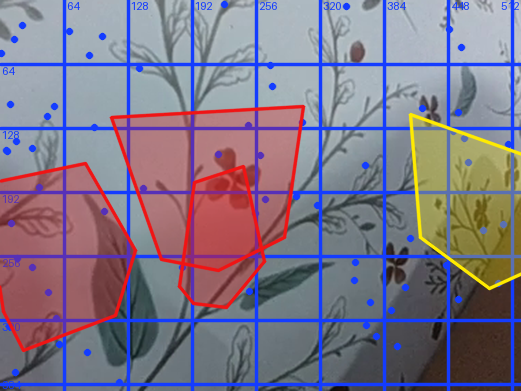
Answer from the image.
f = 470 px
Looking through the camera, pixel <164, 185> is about 9.7 cm away.
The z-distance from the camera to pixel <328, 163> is 12.4 cm.
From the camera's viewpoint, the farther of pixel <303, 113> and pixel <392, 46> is pixel <392, 46>.
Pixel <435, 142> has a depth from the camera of 15.3 cm.
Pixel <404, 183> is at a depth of 14.2 cm.
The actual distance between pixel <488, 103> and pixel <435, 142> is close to 4.9 cm.
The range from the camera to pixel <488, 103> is 17.9 cm.
